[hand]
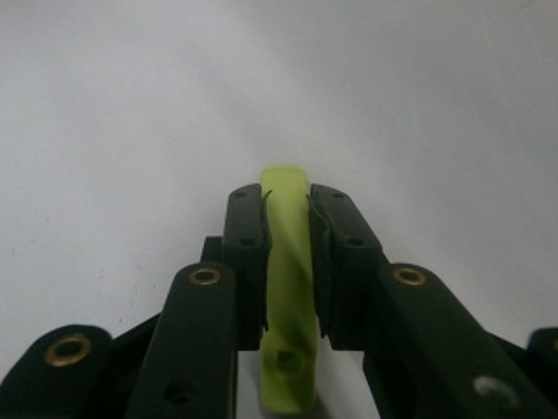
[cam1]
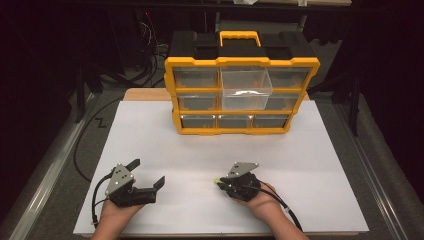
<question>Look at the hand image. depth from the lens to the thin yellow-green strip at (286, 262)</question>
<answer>8.4 cm</answer>
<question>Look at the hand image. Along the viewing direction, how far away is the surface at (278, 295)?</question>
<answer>8.1 cm</answer>
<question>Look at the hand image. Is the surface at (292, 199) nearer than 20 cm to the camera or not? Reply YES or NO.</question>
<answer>YES</answer>
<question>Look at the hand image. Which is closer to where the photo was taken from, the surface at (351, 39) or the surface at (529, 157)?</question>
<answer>The surface at (529, 157)</answer>
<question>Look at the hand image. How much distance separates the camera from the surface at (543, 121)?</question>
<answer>13.8 cm</answer>
